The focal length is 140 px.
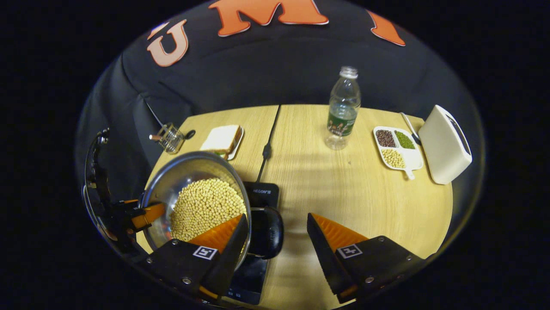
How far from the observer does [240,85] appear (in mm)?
450

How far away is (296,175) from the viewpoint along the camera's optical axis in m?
0.280

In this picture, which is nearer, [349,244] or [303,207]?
[349,244]

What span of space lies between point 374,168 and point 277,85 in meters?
0.437

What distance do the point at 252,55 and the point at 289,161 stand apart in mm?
408

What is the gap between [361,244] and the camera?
56 millimetres

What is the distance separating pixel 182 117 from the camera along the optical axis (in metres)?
0.613

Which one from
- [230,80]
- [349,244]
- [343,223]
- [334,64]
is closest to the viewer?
[349,244]

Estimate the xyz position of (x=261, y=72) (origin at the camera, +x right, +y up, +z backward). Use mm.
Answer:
(-51, 341, -396)

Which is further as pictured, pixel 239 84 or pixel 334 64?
pixel 239 84

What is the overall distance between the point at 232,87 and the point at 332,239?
58.1cm

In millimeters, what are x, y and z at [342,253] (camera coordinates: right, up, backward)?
(38, -62, -54)

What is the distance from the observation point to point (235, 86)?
17.78 inches

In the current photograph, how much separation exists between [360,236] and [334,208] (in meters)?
0.160

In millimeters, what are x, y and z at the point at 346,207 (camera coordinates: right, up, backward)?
(132, -104, -216)

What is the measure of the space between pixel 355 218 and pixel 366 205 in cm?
3.7

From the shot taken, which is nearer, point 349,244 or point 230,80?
point 349,244

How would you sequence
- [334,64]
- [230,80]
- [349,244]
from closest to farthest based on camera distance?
1. [349,244]
2. [334,64]
3. [230,80]

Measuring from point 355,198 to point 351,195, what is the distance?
0.036 ft

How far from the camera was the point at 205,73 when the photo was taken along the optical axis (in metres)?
0.384

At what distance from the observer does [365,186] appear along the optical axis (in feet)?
0.771

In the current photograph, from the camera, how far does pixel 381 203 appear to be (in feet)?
0.684

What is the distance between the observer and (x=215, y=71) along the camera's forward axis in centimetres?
38.3
